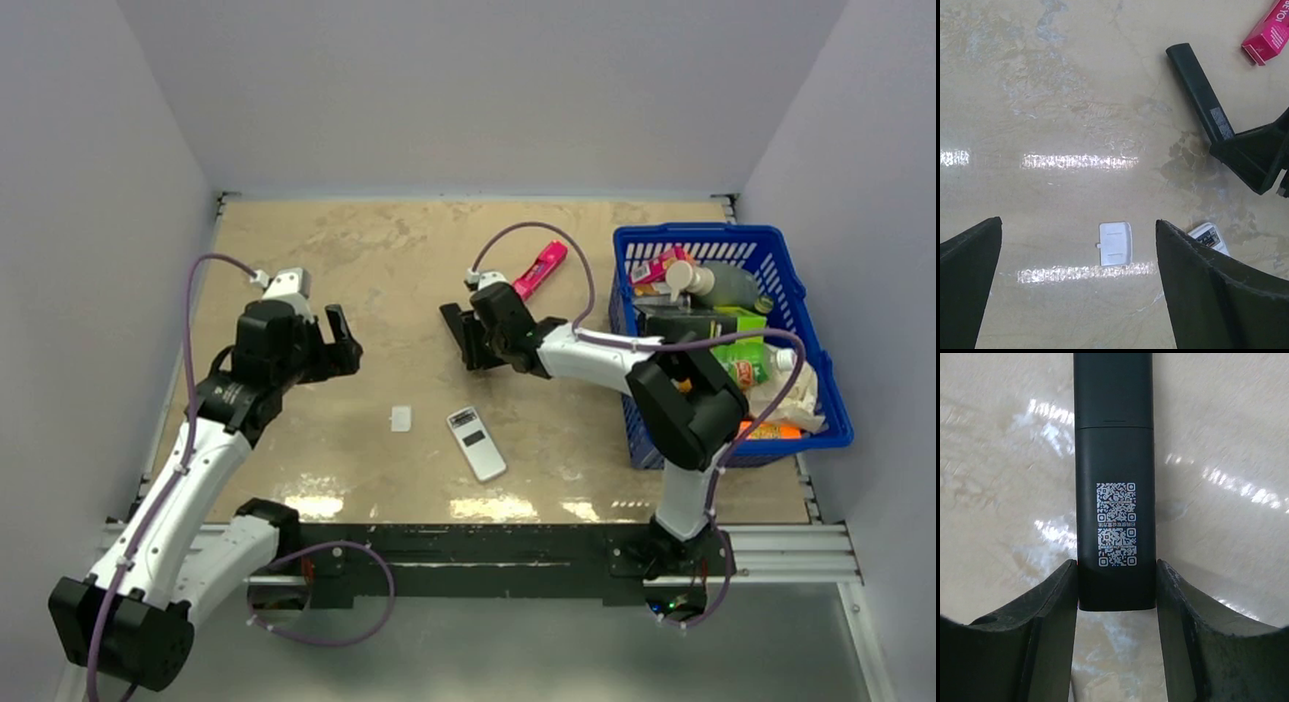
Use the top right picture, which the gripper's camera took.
From where the picture was taken, the small white remote @ <1207, 238> is about 36 cm away.
The estimated depth of the loose white cover @ <1115, 243> from the camera is 33 cm.
Relative to the camera, the long black remote control @ <1200, 89> sits at a depth of 35 cm.
The depth of pixel <1025, 119> is 31 cm.
